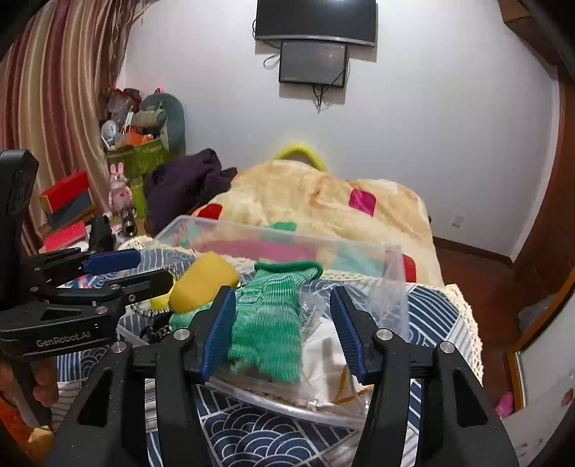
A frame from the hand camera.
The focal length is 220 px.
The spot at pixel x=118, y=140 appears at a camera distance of 111.0 centimeters.
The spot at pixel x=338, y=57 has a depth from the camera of 92.4 centimeters.
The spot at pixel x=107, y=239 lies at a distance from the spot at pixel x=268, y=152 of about 116.8 centimeters.
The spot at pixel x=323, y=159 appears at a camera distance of 138.7 centimeters.
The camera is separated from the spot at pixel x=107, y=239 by 58.1 centimeters.
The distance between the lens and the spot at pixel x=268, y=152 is 145.4 centimeters.
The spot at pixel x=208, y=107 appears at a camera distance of 134.7 centimeters.
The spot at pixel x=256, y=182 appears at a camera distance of 71.3 centimeters.
